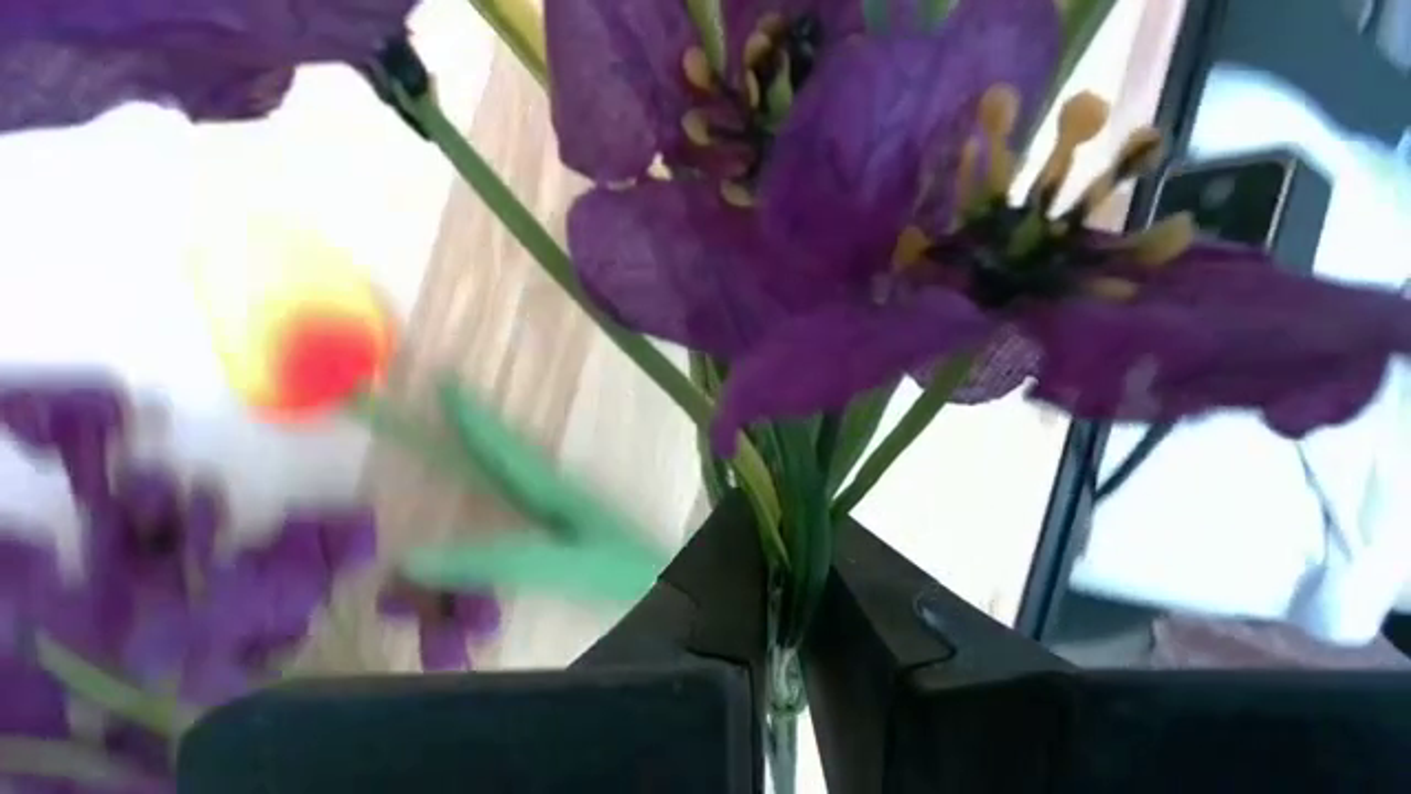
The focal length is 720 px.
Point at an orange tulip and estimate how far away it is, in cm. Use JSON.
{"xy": [296, 307], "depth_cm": 16.9}
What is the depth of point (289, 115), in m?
0.165
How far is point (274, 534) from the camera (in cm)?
16.7
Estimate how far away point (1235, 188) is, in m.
0.240
